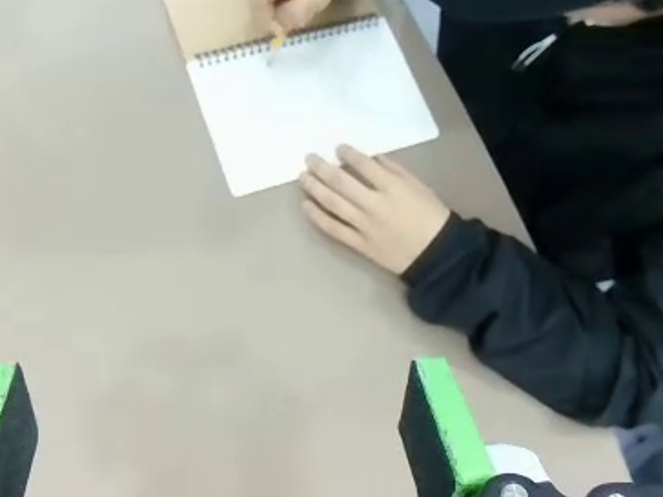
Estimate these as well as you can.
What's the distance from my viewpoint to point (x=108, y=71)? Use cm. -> Somewhere near 57.7cm.
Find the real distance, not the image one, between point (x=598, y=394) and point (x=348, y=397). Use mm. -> approx 220mm
